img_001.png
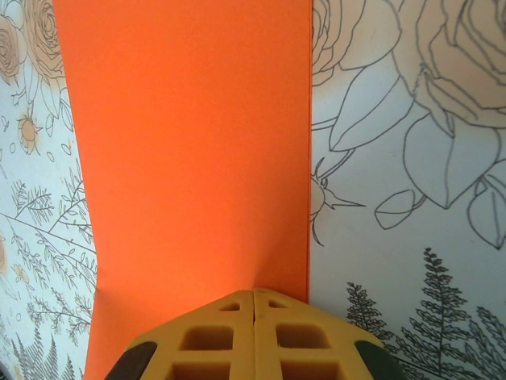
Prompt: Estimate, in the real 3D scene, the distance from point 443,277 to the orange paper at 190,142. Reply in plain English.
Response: The Euclidean distance from point 443,277 to the orange paper at 190,142 measures 2.8 in.

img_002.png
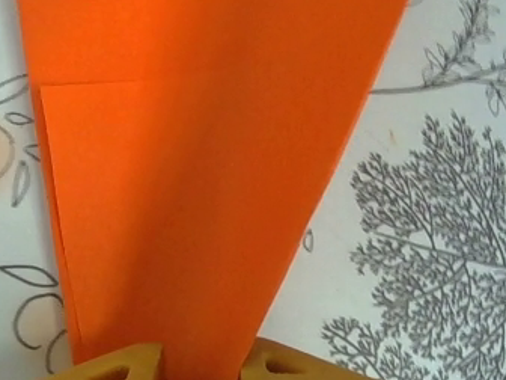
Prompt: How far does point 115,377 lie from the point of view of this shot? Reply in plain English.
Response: The z-distance from the camera to point 115,377 is 3.2 in.

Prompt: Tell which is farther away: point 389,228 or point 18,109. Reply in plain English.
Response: Of point 389,228 and point 18,109, the more remote from the camera is point 389,228.

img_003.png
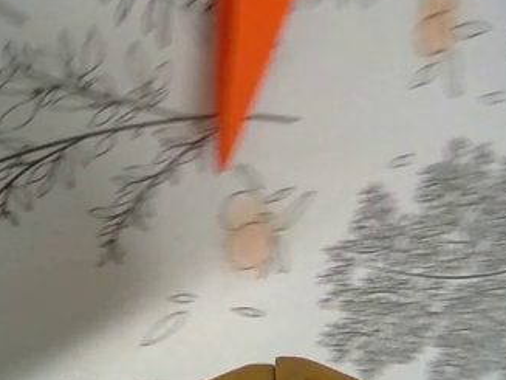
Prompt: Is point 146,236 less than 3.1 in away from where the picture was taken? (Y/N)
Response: N

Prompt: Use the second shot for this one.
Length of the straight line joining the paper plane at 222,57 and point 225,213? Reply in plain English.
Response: Going straight from the paper plane at 222,57 to point 225,213 covers 1.2 in.

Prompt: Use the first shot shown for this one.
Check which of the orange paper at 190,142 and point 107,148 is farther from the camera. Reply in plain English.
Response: Of the orange paper at 190,142 and point 107,148, the more remote from the camera is point 107,148.

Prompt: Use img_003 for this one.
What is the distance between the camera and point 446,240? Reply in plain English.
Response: The distance between the camera and point 446,240 comes out to 6.0 in.

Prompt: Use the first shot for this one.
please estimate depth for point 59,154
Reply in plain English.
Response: Measured from the camera, point 59,154 is 5.5 in away.

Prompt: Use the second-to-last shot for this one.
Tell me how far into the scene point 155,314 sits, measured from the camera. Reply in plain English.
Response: Seen from the camera, point 155,314 lies at a depth of 3.8 in.

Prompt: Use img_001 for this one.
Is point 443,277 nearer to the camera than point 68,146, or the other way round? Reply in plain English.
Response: Out of point 68,146 and point 443,277, closest to the camera is point 443,277.

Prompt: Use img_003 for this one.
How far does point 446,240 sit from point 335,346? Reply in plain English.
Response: Point 335,346 and point 446,240 sit about 1.5 in from each other.

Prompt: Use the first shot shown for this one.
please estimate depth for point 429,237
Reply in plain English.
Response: The camera is separated from point 429,237 by 2.5 in.

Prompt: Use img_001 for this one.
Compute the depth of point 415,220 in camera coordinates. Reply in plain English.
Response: Point 415,220 is at a depth of 2.5 in.

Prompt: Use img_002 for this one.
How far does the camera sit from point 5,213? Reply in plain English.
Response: The camera sees point 5,213 at a depth of 3.7 in.

